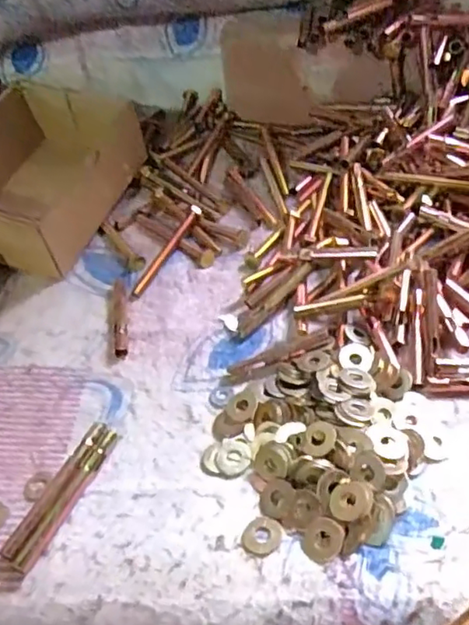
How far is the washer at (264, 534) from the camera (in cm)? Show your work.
Opposite edges: (241, 536), (282, 536)
Real size: about 2.6 cm
Size in pixels = 282 - 241 = 41 px
Focal length: about 590 px
Distance = focal length * real size / size in pixels = 590 * 2.6 / 41 = 37.4 cm
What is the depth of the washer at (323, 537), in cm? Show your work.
Opposite edges: (323, 516), (323, 564)
Real size: about 3.0 cm
Size in pixels = 564 - 516 = 48 px
Distance = focal length * real size / size in pixels = 590 * 3.0 / 48 = 36.9 cm
